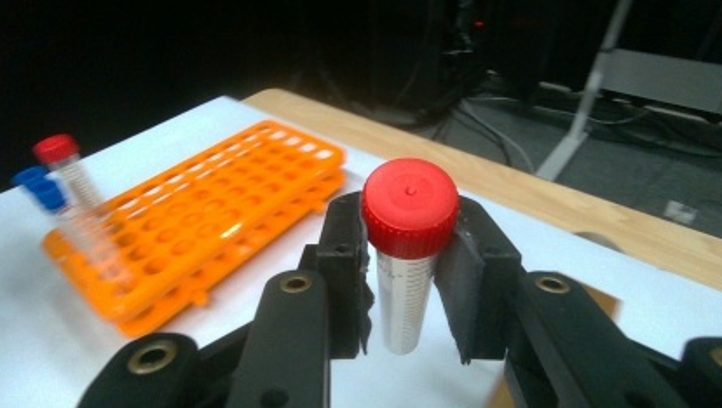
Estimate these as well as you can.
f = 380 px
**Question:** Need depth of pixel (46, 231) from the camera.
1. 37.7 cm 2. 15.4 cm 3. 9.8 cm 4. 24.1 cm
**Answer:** 1

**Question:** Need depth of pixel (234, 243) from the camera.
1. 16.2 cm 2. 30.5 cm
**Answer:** 2

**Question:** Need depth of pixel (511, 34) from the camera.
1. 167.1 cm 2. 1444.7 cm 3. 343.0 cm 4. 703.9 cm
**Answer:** 1

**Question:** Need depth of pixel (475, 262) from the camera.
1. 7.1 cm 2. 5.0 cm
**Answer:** 1

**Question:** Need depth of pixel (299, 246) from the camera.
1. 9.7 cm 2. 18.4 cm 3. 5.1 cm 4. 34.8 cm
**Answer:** 4

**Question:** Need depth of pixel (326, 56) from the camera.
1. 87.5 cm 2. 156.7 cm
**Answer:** 2

